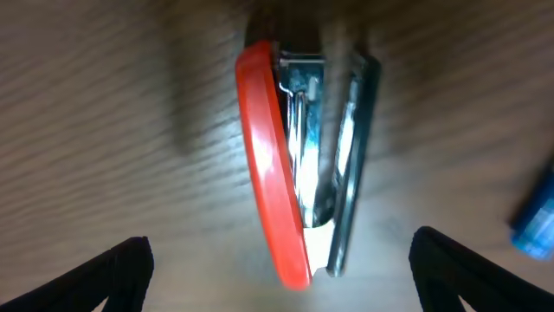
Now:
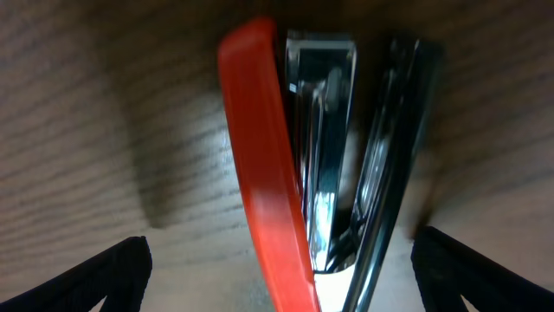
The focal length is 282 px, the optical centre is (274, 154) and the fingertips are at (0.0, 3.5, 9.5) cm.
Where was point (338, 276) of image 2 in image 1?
[321, 228]
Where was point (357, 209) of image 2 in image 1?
[335, 179]
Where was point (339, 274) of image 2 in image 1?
[323, 227]
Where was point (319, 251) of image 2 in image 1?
[307, 210]
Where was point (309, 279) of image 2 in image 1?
[299, 234]
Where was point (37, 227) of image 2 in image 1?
[78, 200]
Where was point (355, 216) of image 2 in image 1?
[334, 185]
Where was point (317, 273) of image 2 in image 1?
[305, 228]
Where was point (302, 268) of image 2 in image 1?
[294, 226]
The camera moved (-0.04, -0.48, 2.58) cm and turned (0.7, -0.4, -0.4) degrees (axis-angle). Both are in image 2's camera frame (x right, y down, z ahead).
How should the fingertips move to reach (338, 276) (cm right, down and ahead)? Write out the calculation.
Same point in image 1: (321, 228)
Lens distortion: small
With the camera's turn undone = (321, 228) rotated by (-0.7, 0.4, 0.4) degrees = (323, 232)
Disparity in y = 232 - 276 = -44 px
Pixels from centre = 232 - 154 = 78 px
Depth = (focal length * move down - pixels from centre * move ahead) / disparity = (282 * (-0.48) - 78 * 2.58) / (-44) = (-135.36 - 201.24) / (-44) = -336.6 / (-44) = 7.7 cm
Right of the camera = (x - centre x) * depth / focal length = (338 - 274) * 7.7 / 282 = 1.7 cm
Down from the camera = (y - centre y) * depth / focal length = (276 - 154) * 7.7 / 282 = 3.3 cm
Offset = (right, down, depth) - fingertips = (1.7, 3.3, 7.7) - (0.0, 3.5, 9.5) = (1.7, -0.2, -1.8) cm
Would closing now pinch that exact spot? yes
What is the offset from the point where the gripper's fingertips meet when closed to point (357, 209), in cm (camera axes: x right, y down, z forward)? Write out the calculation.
Same point in image 1: (335, 179)
Lens distortion: small
With the camera's turn undone = (335, 179) rotated by (-0.7, 0.4, 0.4) degrees = (337, 183)
Disparity in y = 183 - 209 = -26 px
Pixels from centre = 183 - 154 = 29 px
Depth = (focal length * move down - pixels from centre * move ahead) / disparity = (282 * (-0.48) - 29 * 2.58) / (-26) = (-135.36 - 74.82) / (-26) = -210.18 / (-26) = 8.1 cm
Right of the camera = (x - centre x) * depth / focal length = (357 - 274) * 8.1 / 282 = 2.4 cm
Down from the camera = (y - centre y) * depth / focal length = (209 - 154) * 8.1 / 282 = 1.6 cm
Offset = (right, down, depth) - fingertips = (2.4, 1.6, 8.1) - (0.0, 3.5, 9.5) = (2.4, -1.9, -1.4) cm
Would closing now pinch that exact spot? no
